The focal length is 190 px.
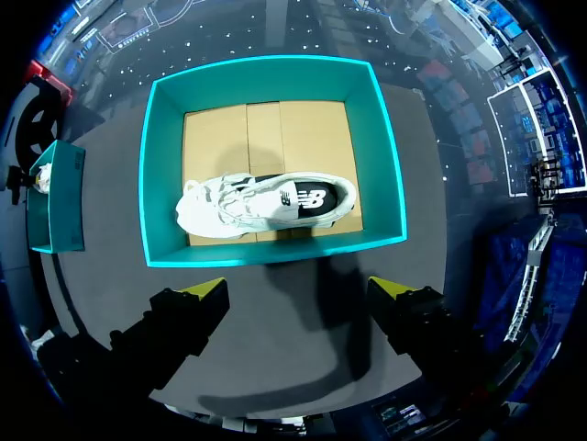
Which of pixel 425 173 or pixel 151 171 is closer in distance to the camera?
pixel 151 171

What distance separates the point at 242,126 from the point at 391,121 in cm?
34.5

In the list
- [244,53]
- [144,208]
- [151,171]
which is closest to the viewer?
[144,208]

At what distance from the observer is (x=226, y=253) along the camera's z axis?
0.267 meters

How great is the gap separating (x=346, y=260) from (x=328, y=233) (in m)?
0.069

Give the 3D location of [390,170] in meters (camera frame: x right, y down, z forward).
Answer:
(0.137, -0.061, 0.260)

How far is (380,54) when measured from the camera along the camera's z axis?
0.404 meters

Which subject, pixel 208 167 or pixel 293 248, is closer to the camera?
pixel 293 248

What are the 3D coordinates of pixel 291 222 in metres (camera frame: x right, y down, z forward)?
(-0.009, 0.014, 0.258)

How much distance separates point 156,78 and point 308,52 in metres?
0.417

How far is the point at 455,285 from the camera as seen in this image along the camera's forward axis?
16.64 inches

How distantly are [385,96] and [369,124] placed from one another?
204 mm

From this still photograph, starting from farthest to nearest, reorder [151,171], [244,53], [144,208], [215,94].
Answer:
1. [244,53]
2. [215,94]
3. [151,171]
4. [144,208]

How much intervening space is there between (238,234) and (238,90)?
26.2 centimetres

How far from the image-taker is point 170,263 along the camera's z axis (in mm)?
208

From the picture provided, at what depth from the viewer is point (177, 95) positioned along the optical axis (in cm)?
26.3

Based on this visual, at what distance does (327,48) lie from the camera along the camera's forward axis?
38.4 centimetres

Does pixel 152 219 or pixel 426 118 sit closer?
pixel 152 219

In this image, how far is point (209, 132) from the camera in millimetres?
345

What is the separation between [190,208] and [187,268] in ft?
0.493

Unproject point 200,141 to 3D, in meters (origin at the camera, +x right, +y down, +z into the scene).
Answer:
(-0.198, -0.144, 0.343)

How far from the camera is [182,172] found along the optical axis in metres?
0.340

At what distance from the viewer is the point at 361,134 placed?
0.331 m
